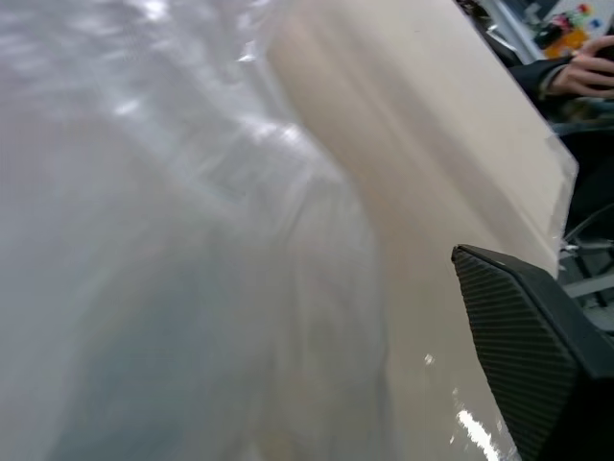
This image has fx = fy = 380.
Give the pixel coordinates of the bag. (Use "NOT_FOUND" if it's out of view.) (x=191, y=269)
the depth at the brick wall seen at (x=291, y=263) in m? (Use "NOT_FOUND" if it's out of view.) NOT_FOUND
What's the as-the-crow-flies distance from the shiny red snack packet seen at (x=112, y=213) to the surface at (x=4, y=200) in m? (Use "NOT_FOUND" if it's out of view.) NOT_FOUND
